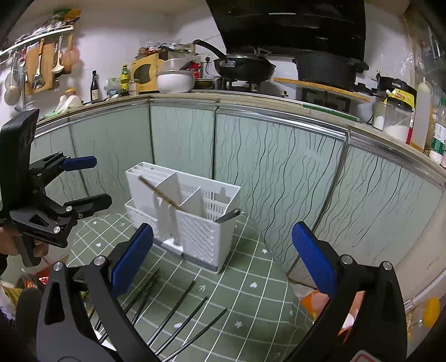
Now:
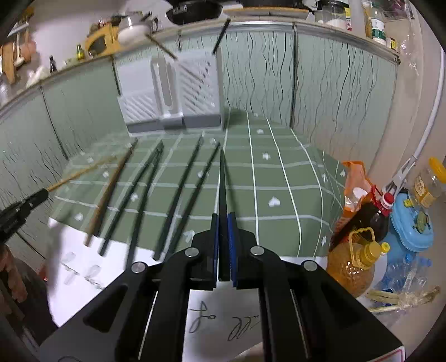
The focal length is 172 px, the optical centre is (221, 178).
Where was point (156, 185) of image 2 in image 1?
[141, 318]
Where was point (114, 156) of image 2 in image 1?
hidden
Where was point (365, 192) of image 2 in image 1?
[351, 321]
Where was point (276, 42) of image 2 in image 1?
[321, 150]
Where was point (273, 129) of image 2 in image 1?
[268, 284]
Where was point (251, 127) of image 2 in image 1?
[249, 273]
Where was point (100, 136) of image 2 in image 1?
[124, 180]
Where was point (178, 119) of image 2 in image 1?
[178, 251]
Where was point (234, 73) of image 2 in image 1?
[265, 172]
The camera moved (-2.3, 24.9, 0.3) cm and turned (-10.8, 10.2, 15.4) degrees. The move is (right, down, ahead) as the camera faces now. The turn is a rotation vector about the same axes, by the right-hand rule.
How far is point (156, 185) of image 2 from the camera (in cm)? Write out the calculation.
Same point in image 1: (141, 318)
Lens distortion: too large to triangulate
Estimated depth: about 24.1 cm
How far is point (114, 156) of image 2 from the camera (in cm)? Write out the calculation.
Same point in image 1: hidden, so can't triangulate
Estimated depth: about 32.0 cm
